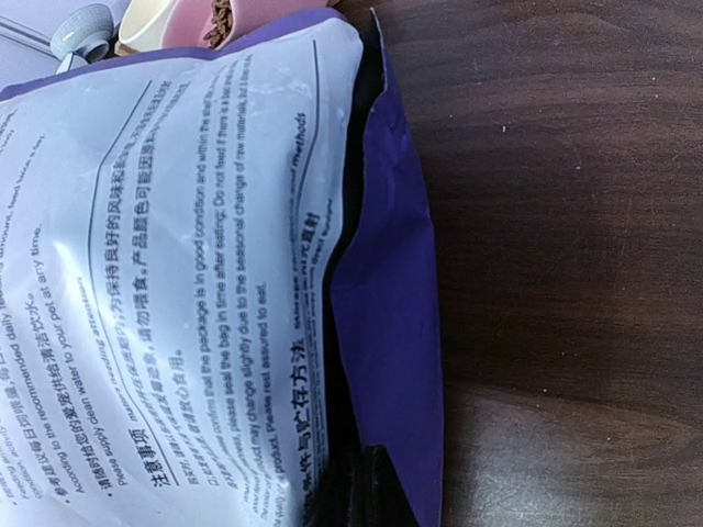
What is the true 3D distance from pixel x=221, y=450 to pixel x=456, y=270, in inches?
Close to 4.7 in.
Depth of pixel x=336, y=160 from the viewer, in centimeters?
Roughly 7.6 cm.
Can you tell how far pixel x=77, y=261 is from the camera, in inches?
Close to 2.1 in.
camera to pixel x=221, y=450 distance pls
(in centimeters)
It's 6.2 cm away.
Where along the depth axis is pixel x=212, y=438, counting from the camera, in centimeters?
I'd say 6.1 cm.
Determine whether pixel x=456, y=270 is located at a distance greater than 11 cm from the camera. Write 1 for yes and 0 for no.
1
